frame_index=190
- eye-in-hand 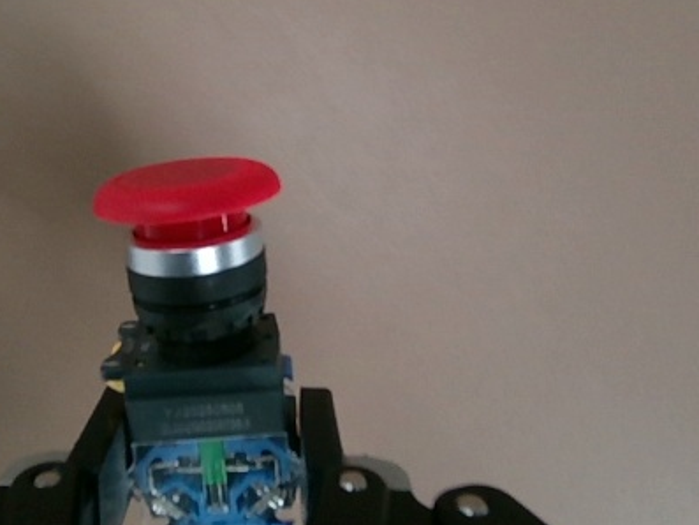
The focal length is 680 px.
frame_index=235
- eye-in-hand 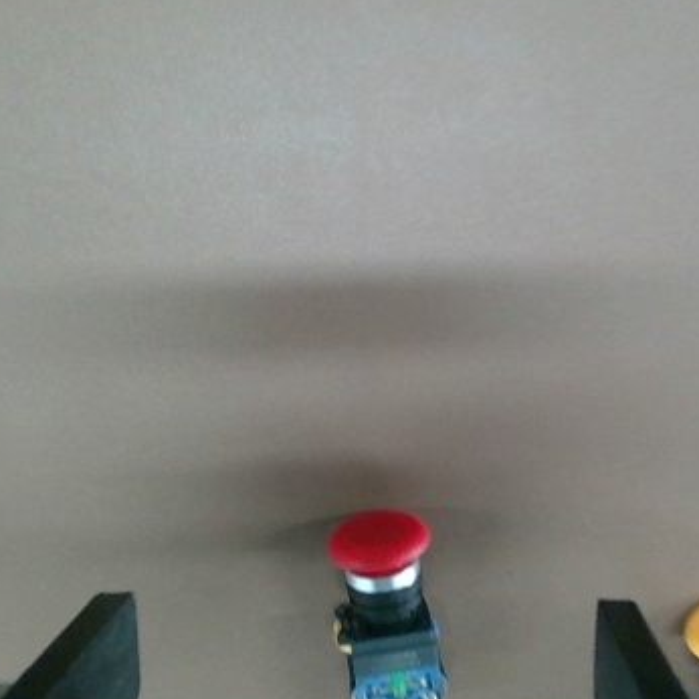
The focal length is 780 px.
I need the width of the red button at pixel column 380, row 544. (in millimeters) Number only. 39
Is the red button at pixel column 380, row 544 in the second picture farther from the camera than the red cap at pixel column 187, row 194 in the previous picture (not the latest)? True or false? True
